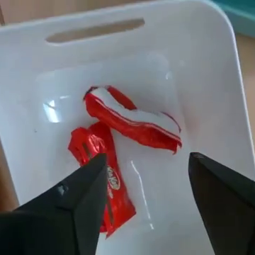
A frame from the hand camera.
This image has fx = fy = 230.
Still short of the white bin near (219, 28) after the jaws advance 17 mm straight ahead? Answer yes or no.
Yes

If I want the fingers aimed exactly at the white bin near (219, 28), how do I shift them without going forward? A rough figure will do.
36 mm to the right, 61 mm up

